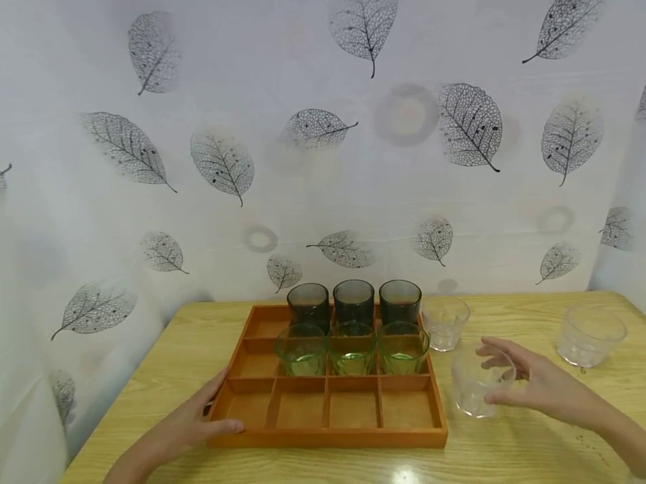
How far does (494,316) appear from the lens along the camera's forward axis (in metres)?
0.65

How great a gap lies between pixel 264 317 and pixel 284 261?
0.14 meters

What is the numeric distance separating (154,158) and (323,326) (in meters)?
0.45

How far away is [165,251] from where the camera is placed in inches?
28.00

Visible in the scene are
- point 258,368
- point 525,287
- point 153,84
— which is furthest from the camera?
point 525,287

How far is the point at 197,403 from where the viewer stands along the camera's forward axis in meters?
0.45

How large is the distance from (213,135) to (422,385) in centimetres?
56.6

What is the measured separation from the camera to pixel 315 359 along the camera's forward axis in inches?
20.50

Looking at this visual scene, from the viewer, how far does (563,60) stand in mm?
435

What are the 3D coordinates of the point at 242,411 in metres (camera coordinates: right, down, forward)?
(-0.125, 0.295, 0.510)

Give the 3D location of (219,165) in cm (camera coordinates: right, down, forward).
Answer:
(-17.8, -14.8, 56.8)

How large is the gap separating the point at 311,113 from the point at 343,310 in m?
0.39

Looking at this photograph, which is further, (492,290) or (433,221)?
(492,290)

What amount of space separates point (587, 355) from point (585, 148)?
0.39 meters

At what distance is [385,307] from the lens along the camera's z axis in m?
0.56

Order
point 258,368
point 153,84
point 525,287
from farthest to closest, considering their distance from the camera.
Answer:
point 525,287 > point 258,368 > point 153,84

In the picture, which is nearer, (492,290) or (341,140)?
(341,140)

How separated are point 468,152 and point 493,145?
4.1 centimetres

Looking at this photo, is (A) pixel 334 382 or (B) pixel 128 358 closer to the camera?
(A) pixel 334 382

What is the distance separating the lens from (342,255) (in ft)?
2.21

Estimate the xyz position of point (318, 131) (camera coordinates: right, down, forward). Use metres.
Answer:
(-0.007, -0.203, 0.525)

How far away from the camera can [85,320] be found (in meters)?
0.57

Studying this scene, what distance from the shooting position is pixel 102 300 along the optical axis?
1.970ft
